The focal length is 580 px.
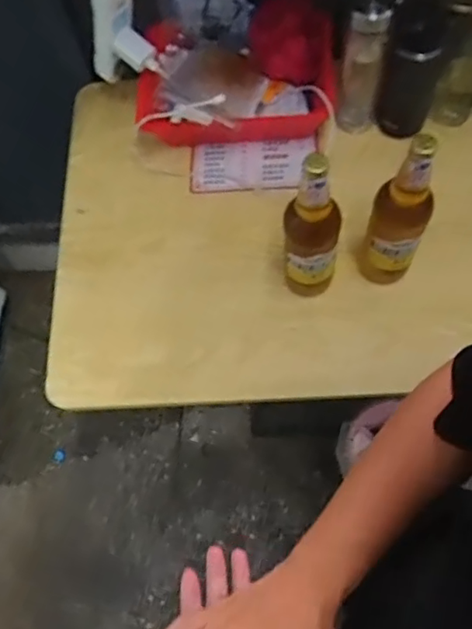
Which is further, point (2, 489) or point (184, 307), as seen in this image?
point (2, 489)

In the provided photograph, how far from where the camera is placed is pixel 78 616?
131.3 cm

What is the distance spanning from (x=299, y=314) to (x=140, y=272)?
9.55 inches

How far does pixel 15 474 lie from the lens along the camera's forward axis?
1436 millimetres

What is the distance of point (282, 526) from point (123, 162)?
861 mm

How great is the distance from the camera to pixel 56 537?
4.454 feet

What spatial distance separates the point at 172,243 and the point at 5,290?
846mm

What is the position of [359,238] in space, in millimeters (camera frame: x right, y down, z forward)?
(176, -108, 822)

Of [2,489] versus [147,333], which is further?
[2,489]

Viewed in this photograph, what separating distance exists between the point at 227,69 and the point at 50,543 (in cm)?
111.2

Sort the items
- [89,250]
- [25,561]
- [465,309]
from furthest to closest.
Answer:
[25,561] > [89,250] > [465,309]

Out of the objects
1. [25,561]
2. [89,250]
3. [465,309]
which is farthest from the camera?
[25,561]

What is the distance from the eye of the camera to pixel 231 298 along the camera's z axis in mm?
844

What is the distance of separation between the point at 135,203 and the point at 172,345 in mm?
233

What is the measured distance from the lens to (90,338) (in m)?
0.835

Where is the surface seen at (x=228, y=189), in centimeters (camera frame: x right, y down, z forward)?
(-1.1, -19.4, 91.0)

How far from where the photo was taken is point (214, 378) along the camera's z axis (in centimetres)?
79.6

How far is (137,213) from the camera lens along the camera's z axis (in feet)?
2.920

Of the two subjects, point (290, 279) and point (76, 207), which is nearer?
point (290, 279)

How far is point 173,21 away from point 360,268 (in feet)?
1.551

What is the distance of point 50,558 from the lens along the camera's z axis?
1.349 meters

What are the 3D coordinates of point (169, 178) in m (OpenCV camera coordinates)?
(-0.103, -0.212, 0.909)

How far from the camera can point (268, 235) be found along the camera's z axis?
86.3 centimetres
